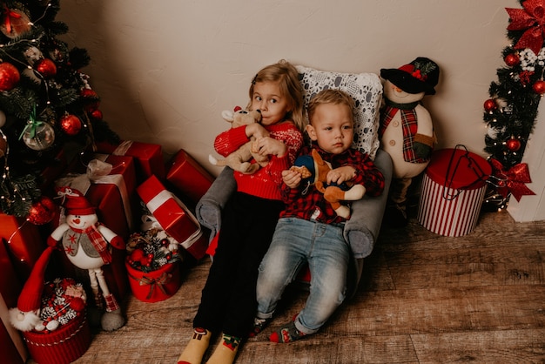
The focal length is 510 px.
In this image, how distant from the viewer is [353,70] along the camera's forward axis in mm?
2312

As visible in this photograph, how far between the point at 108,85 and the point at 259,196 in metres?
0.90

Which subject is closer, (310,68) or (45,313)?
(45,313)

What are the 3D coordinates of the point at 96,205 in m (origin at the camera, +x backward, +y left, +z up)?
(-1.97, 0.69, -0.09)

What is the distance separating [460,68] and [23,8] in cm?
181

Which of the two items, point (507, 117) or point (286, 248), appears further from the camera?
point (507, 117)

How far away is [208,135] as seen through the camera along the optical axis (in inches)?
97.3

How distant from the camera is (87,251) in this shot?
1.91 meters

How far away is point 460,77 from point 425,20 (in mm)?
344

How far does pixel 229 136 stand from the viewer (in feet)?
6.64

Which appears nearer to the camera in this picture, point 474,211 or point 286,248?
point 286,248

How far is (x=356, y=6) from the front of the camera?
2146 mm

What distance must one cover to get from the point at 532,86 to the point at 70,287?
2115 millimetres

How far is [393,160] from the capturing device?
90.8 inches

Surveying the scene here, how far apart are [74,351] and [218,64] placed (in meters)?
1.33

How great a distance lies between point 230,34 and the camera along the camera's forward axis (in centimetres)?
220

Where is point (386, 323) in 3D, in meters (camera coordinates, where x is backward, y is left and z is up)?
(-2.05, -0.46, -0.57)

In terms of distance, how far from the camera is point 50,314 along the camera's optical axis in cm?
183

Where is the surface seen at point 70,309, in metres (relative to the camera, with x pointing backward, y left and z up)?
(-1.85, 0.74, -0.47)

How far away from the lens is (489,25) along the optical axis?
2227 mm

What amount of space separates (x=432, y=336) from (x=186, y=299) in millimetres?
1019
